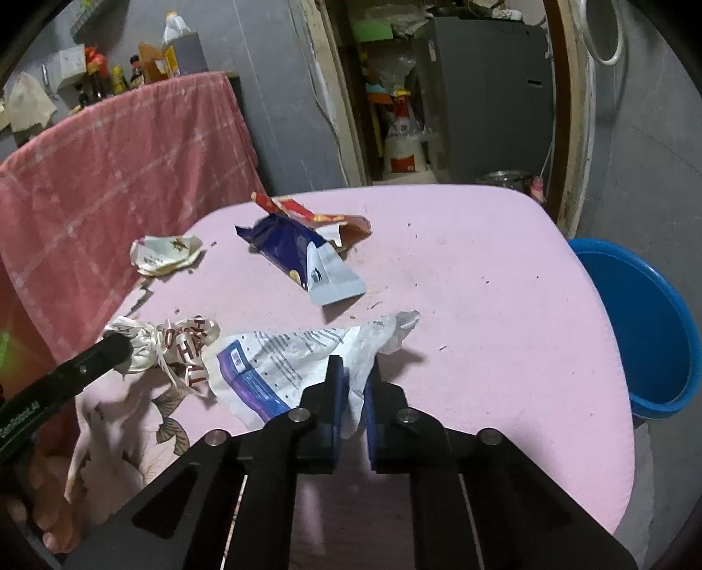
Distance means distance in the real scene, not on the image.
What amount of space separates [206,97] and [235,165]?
0.178 meters

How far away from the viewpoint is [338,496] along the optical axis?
3.51 inches

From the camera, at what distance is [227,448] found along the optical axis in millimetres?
61

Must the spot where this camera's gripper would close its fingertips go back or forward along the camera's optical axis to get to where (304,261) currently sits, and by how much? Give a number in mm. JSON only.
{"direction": "forward", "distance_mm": 48}

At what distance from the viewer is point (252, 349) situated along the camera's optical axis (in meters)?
0.122

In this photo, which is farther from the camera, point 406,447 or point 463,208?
point 463,208

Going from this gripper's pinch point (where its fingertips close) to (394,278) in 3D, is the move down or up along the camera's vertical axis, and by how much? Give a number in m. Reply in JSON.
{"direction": "up", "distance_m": 0.046}

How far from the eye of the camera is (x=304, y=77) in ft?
1.661

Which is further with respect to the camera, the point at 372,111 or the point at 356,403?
the point at 372,111

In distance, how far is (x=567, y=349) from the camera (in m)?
0.109

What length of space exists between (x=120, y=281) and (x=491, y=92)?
3.961ft

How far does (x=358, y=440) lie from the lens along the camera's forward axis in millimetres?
107

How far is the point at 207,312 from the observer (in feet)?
0.637

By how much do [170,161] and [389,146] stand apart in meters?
1.366

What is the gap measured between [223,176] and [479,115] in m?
0.930

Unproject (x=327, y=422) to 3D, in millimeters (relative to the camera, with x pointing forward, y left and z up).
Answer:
(74, 6, -39)

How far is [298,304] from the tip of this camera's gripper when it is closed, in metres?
0.068

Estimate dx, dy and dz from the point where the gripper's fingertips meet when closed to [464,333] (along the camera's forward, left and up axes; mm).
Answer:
(7, -63, 14)

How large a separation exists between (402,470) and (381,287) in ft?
0.415

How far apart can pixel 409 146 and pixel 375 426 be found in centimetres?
162.6

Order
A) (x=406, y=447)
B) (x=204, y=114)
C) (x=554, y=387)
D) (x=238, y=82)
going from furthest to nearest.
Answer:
(x=238, y=82) → (x=204, y=114) → (x=554, y=387) → (x=406, y=447)

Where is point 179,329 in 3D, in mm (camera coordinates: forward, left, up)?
(125, 92, -20)

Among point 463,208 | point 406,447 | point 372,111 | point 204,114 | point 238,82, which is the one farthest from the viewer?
point 372,111

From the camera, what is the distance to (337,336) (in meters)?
0.124

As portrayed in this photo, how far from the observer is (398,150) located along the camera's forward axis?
4.611 feet

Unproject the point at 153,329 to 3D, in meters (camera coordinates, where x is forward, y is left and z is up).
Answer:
(0.126, 0.113, -0.022)

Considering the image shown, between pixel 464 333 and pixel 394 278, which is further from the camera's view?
pixel 394 278
